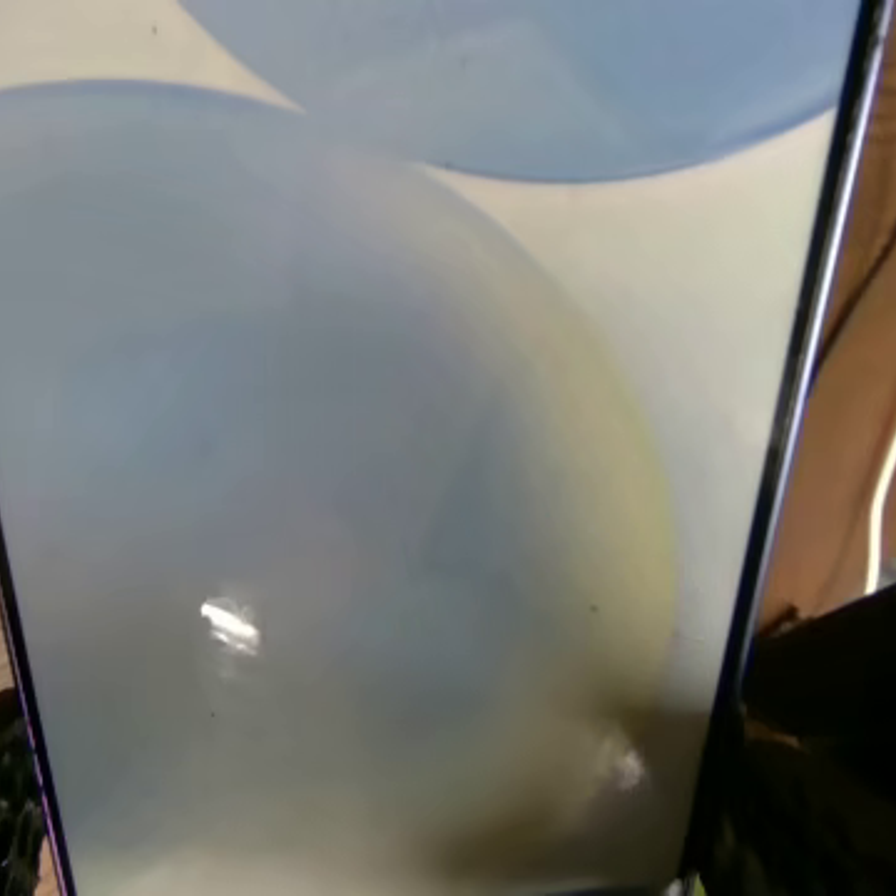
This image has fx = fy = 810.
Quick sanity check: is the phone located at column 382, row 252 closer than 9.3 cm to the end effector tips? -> Yes
